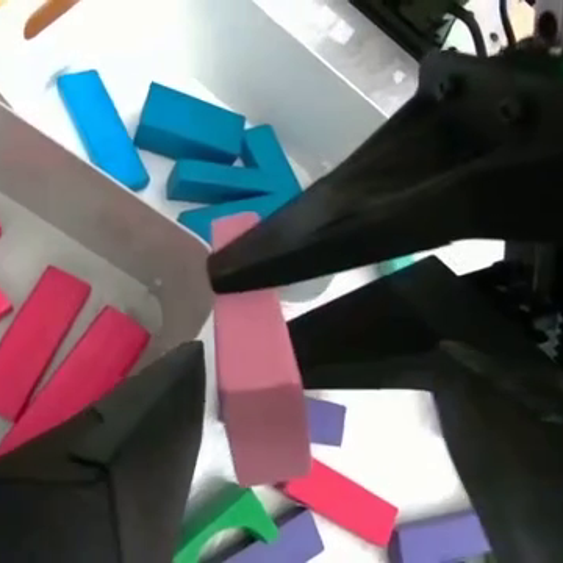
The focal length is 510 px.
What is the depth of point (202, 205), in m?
0.31
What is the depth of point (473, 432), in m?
0.09
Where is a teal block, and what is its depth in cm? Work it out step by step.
Pixel: (204, 182)
Edges: (168, 178), (267, 189)
Span in pixels = sqrt((267 - 168)**2 + (189 - 178)**2) = 100 px
True span ~ 5.9 cm
Distance from the camera = focal length * true span / span in pixels = 510 * 5.9 / 100 = 30.1 cm
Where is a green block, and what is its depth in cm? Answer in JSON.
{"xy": [235, 510], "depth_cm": 25.9}
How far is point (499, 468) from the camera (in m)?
0.08
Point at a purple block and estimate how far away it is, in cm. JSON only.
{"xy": [443, 538], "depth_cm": 32.2}
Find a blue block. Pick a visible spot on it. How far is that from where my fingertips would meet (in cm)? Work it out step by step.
Where the fingertips would meet: at (314, 367), depth ~ 10.9 cm
Blue block: at (102, 132), depth ~ 28.9 cm
Ahead = object depth - fingertip depth = 28.9 - 10.9 = 18.0 cm
Right of the fingertips ~ -10.3 cm
Down from the fingertips ~ -10.3 cm
Straight-line distance = sqrt(ahead**2 + right**2 + down**2) = sqrt(18.0**2 + (-10.3)**2 + (-10.3)**2) = 23.2 cm
